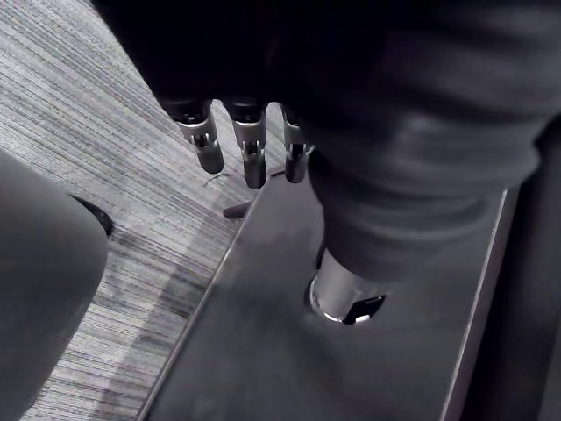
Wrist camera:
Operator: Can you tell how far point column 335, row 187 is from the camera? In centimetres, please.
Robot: 8.3 cm.
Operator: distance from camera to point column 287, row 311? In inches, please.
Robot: 8.9 in.
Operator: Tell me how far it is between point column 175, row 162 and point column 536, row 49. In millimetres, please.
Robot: 574 mm.
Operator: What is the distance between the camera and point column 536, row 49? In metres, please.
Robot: 0.044 m.
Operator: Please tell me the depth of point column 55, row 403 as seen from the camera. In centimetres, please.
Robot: 46.3 cm.
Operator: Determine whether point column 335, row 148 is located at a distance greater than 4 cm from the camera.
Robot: Yes.
